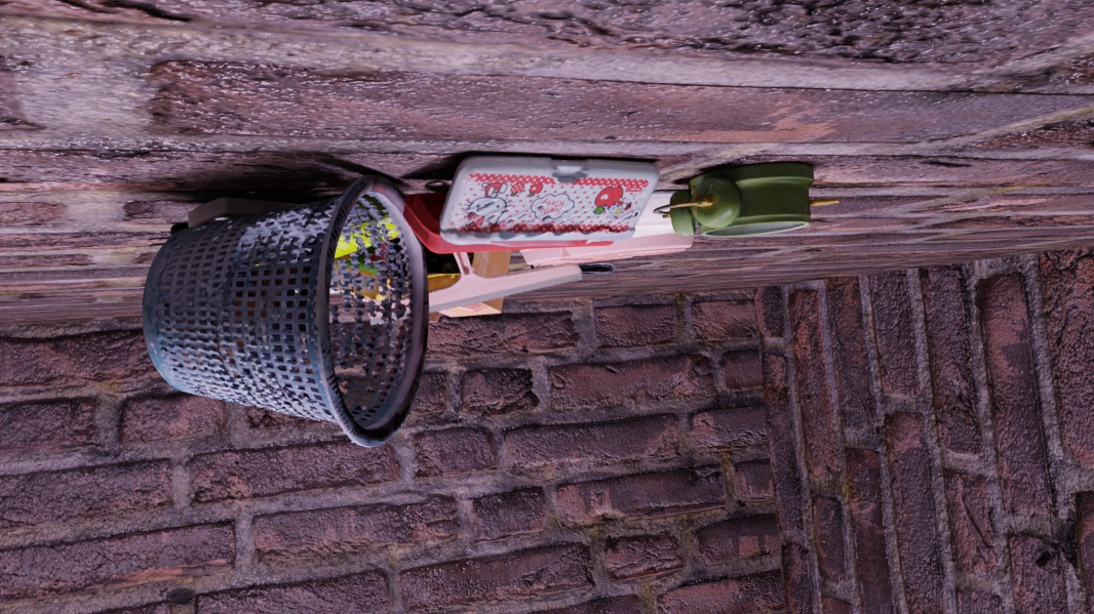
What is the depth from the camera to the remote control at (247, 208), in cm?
90.9
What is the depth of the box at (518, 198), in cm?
81.7
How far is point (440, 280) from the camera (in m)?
1.115
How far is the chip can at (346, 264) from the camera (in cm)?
122.9
